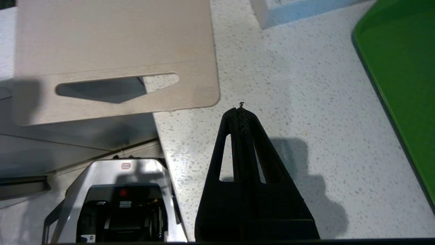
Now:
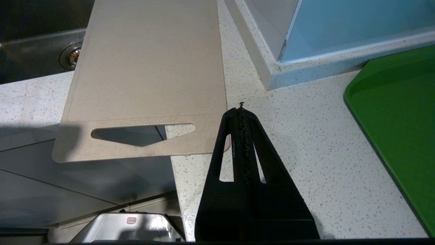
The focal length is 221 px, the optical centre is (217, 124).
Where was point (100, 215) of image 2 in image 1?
[94, 163]
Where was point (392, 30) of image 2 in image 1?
out of view
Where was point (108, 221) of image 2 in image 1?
[103, 168]
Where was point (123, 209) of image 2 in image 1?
[116, 154]
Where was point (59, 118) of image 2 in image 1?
[11, 72]
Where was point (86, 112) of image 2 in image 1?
[44, 63]
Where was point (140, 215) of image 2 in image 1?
[134, 161]
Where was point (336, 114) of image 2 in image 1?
[341, 57]
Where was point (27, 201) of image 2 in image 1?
[13, 155]
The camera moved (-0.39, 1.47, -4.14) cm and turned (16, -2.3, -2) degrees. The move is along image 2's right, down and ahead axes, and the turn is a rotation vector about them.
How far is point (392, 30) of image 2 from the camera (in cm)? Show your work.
Same point in image 1: out of view, so can't triangulate
Depth ~ 33.9 cm
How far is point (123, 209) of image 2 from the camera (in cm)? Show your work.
Same point in image 1: (116, 154)
Lens distortion: small
Corrected for the turn = (116, 154) rotated by (-16, 2.3, 2) degrees = (117, 216)
Parallax in y = 216 - 209 = 7 px, too small to triangulate
Depth ~ 102.9 cm
